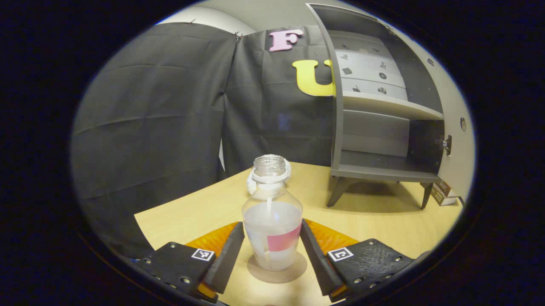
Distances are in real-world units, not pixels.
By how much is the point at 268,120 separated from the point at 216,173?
1.989 feet

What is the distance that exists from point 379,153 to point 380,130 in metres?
0.11

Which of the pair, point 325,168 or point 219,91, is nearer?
point 325,168

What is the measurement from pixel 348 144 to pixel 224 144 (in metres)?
0.85

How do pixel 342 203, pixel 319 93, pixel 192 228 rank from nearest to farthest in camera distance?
pixel 192 228, pixel 342 203, pixel 319 93

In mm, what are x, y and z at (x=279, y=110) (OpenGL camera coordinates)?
(52, 308, -794)

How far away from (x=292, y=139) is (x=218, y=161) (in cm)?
60.6

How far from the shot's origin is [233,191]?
490 millimetres

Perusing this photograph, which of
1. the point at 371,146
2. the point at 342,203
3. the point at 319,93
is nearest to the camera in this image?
the point at 342,203

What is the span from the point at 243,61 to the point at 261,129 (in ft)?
2.07

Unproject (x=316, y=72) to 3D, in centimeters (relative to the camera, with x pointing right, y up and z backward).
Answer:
(28.0, 56.8, -65.6)

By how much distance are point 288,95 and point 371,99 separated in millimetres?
594

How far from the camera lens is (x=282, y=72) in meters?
0.73

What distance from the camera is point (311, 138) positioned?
0.76 m

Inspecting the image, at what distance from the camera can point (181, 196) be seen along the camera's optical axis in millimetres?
756

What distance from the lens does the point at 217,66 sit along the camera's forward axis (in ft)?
2.69

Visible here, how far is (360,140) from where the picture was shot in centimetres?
47.6

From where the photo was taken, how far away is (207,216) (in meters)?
0.33

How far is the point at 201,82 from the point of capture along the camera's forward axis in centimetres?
76.3

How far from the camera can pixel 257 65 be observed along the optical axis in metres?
0.77

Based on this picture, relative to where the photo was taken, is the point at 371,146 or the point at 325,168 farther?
the point at 325,168

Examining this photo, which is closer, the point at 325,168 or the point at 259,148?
the point at 325,168

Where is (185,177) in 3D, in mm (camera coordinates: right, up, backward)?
(-575, -171, -788)
